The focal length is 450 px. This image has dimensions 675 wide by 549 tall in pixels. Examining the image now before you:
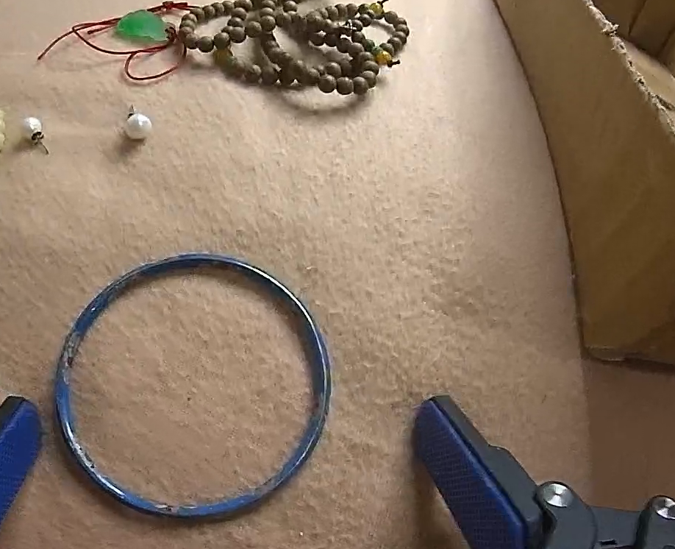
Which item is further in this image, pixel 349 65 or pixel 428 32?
pixel 428 32

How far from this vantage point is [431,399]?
0.110 metres

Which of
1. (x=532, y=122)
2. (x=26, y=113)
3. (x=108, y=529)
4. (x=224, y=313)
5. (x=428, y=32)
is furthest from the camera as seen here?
(x=428, y=32)

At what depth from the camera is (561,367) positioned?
0.127 m

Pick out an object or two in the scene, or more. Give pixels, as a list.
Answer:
- open cardboard box [664,149]
- blue bangle [191,385]

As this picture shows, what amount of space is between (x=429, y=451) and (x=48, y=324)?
106 millimetres

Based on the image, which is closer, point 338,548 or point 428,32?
point 338,548

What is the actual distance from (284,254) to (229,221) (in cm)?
1.9

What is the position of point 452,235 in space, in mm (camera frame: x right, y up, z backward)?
(37, 12, -141)

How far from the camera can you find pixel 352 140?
0.498ft

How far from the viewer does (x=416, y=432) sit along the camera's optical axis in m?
0.112

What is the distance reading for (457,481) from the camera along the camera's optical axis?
89 millimetres

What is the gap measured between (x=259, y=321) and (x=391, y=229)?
5.0 centimetres

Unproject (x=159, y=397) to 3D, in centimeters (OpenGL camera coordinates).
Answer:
(-4.3, -3.1, -10.3)

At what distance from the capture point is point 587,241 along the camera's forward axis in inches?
5.34

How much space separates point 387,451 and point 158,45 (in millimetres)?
174

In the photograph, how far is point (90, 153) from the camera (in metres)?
0.133

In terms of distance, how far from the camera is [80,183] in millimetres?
127
